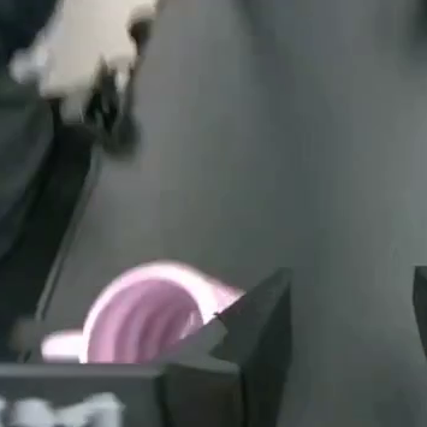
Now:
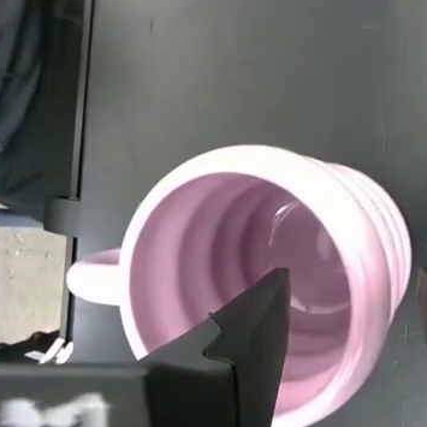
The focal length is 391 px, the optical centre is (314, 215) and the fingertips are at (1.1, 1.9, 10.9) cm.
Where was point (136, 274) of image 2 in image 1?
[94, 335]
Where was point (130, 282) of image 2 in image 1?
[90, 338]
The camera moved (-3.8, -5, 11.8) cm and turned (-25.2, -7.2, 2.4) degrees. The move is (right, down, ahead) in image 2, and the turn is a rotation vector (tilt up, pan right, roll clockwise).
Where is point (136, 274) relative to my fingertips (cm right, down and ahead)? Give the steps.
Match in image 1: (94, 335)
Lens distortion: small
Corrected for the turn = (94, 335) rotated by (25.2, 7.2, -2.4) degrees = (163, 164)
Disparity in y = 164 - 274 = -110 px
Pixels from centre = 164 - 215 = -51 px
Depth = (focal length × move down - pixels from centre × move ahead) / disparity = (391 × (-5) - (-51) × 11.8) / (-110) = (-1955 - (-601.8)) / (-110) = -1353.2 / (-110) = 12.3 cm
Right of the camera = (x - centre x) × depth / focal length = (136 - 314) × 12.3 / 391 = -5.6 cm
Down from the camera = (y - centre y) × depth / focal length = (274 - 215) × 12.3 / 391 = 1.9 cm
From the fingertips = (right, down, depth) - fingertips = (-5.6, 1.9, 12.3) - (1.1, 1.9, 10.9) = (-6.7, 0.0, 1.4) cm
Between the fingers? no
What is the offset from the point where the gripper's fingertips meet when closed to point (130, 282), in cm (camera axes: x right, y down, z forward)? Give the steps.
Match in image 1: (90, 338)
Lens distortion: small
Corrected for the turn = (90, 338) rotated by (25.2, 7.2, -2.4) degrees = (160, 167)
Disparity in y = 167 - 282 = -115 px
Pixels from centre = 167 - 215 = -48 px
Depth = (focal length × move down - pixels from centre × move ahead) / disparity = (391 × (-5) - (-48) × 11.8) / (-115) = (-1955 - (-566.4)) / (-115) = -1388.6 / (-115) = 12.1 cm
Right of the camera = (x - centre x) × depth / focal length = (130 - 314) × 12.1 / 391 = -5.7 cm
Down from the camera = (y - centre y) × depth / focal length = (282 - 215) × 12.1 / 391 = 2.1 cm
From the fingertips = (right, down, depth) - fingertips = (-5.7, 2.1, 12.1) - (1.1, 1.9, 10.9) = (-6.8, 0.2, 1.2) cm
Between the fingers? no
